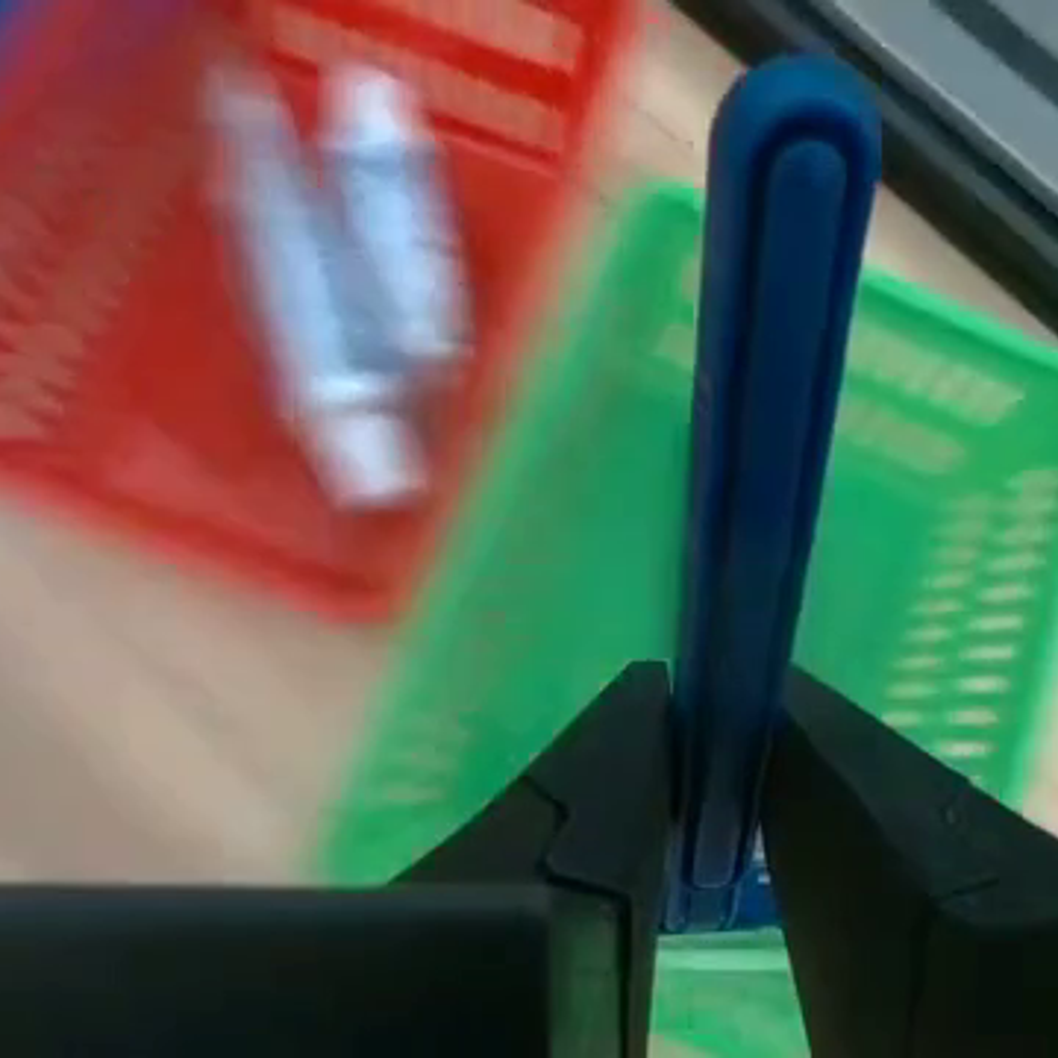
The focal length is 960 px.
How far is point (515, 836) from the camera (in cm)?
6.6
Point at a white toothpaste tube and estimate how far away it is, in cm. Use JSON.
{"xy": [342, 395], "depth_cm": 20.9}
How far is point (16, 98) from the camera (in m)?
0.18
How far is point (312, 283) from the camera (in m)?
0.21
